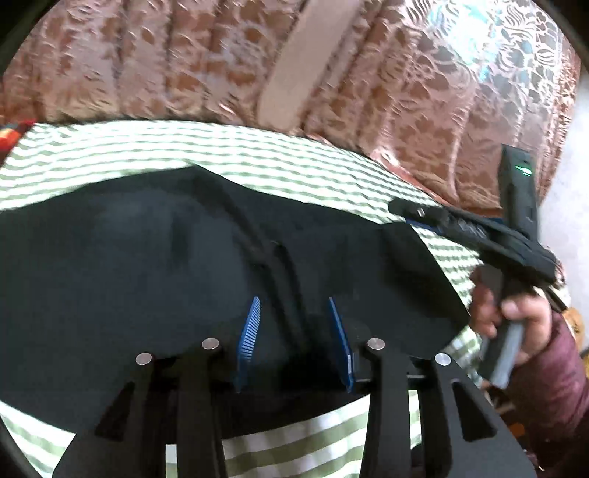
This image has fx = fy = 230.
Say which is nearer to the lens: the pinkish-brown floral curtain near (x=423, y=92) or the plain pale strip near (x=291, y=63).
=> The plain pale strip.
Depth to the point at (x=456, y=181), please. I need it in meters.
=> Approx. 0.541 m.
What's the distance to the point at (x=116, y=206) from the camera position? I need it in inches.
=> Approx. 6.9 in.
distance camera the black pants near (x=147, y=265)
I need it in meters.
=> Approx. 0.161 m.
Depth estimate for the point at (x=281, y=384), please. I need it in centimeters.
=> Approx. 13.4 cm.
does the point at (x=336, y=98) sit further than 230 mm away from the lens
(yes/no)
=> Yes.
